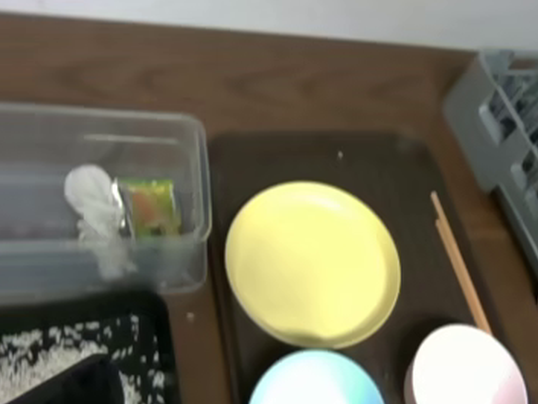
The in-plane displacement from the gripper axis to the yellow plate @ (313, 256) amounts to 2.0 cm left and 21.2 cm down.
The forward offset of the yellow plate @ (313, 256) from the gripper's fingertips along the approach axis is 37.6 cm.
